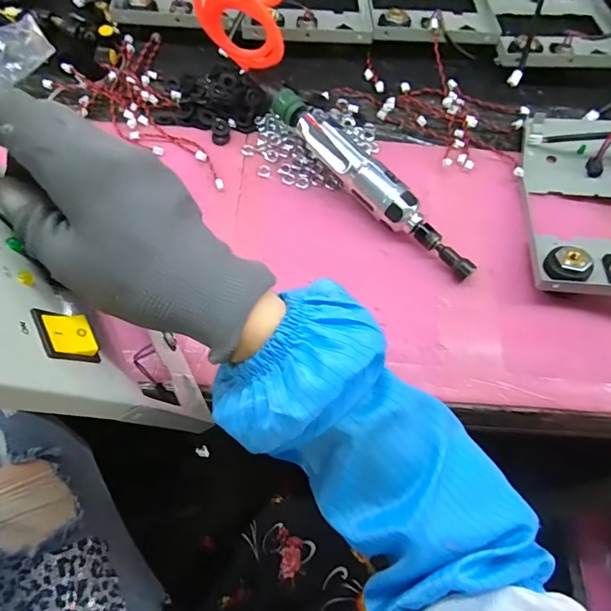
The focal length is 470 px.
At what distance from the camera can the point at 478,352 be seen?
1.338 ft

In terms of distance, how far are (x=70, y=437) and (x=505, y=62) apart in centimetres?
61.7

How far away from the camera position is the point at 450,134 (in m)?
0.523

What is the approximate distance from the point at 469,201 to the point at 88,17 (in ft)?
1.582

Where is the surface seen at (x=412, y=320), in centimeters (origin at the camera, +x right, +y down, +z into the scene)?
(9.5, 1.4, 41.7)

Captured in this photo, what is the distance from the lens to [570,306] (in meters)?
0.427

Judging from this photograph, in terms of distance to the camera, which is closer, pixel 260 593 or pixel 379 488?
pixel 379 488

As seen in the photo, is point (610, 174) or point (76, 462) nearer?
point (76, 462)

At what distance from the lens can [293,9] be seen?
55.8 centimetres

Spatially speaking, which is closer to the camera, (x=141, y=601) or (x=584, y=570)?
(x=141, y=601)

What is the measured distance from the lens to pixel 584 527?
698 mm

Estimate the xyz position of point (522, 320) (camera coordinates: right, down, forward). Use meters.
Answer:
(0.195, 0.014, 0.421)

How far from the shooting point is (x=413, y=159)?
49.8 centimetres

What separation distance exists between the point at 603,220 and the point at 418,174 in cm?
18.6

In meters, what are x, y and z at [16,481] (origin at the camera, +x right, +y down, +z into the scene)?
(-0.239, 0.146, 0.378)

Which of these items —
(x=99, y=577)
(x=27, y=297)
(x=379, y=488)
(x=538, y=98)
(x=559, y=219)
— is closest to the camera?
(x=27, y=297)

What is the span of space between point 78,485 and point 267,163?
359mm

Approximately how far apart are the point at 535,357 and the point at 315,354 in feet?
0.902

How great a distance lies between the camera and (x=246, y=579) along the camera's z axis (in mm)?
488

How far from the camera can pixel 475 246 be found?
453 millimetres

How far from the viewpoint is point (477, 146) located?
1.689ft

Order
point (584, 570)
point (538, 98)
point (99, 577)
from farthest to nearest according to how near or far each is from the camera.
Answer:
point (584, 570) → point (538, 98) → point (99, 577)

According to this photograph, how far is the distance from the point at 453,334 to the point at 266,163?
0.833ft
